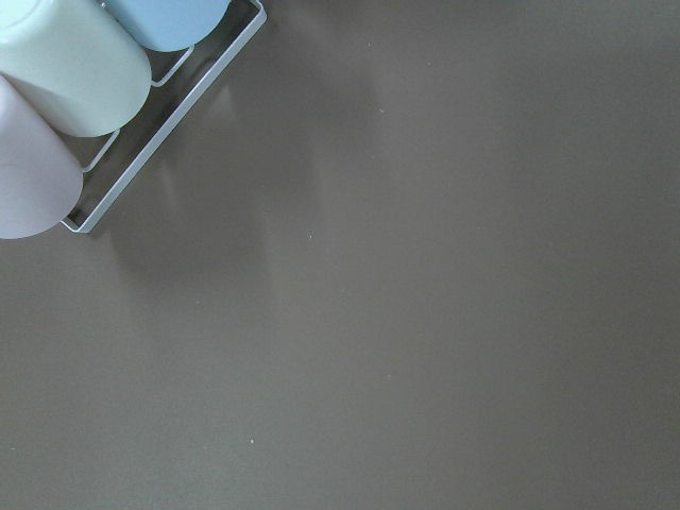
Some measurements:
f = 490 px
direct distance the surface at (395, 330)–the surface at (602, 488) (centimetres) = 19
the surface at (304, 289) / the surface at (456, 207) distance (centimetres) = 13
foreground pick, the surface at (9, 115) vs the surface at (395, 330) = surface at (9, 115)
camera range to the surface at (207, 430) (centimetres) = 39
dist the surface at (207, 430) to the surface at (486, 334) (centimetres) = 23
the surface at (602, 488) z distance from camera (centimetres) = 37
